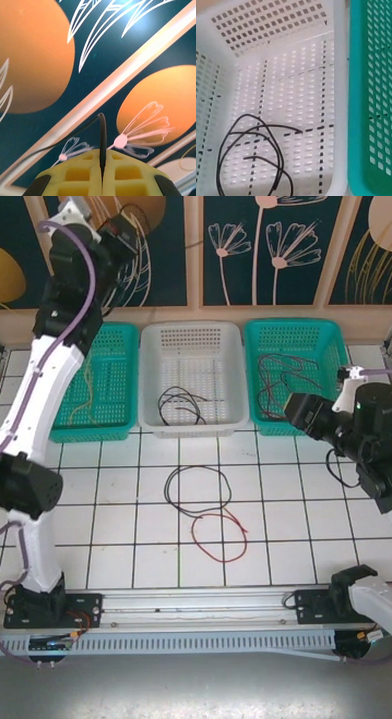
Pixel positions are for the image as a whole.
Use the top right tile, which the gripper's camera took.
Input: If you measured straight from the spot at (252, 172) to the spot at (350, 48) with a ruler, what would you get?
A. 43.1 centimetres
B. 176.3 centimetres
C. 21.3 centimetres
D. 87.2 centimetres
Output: C
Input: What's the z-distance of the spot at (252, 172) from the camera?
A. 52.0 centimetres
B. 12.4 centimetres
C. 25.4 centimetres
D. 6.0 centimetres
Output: A
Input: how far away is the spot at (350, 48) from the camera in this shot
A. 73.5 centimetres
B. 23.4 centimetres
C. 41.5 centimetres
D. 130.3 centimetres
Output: C
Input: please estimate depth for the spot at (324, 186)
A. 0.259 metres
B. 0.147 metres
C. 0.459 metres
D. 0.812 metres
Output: C
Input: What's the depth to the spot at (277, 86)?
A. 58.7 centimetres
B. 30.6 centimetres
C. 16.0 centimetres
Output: A
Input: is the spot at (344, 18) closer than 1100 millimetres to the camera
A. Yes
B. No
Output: A
